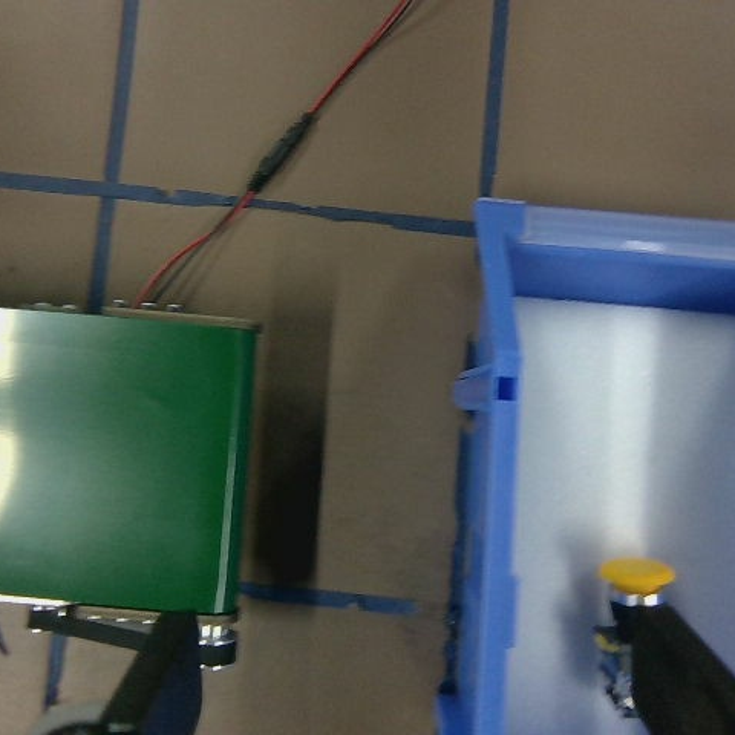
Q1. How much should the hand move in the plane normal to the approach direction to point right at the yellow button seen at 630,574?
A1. right: 132 millimetres and down: 77 millimetres

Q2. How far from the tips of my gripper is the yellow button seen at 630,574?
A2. 263 millimetres

